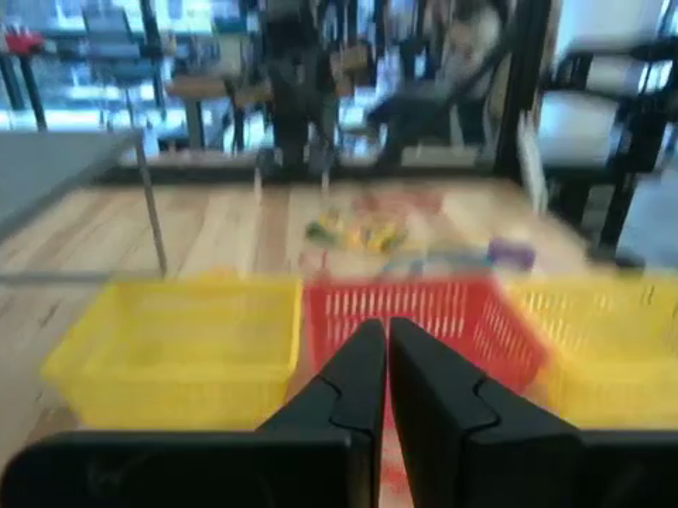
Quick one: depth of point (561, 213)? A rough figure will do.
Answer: Point (561, 213) sits about 80 cm away.
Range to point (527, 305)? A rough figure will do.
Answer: Its depth is about 37 cm.
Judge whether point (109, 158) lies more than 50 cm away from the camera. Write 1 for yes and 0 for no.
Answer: 0
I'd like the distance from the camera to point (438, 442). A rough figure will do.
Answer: Estimated at 7 cm.
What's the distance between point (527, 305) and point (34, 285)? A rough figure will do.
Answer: roughly 47 cm
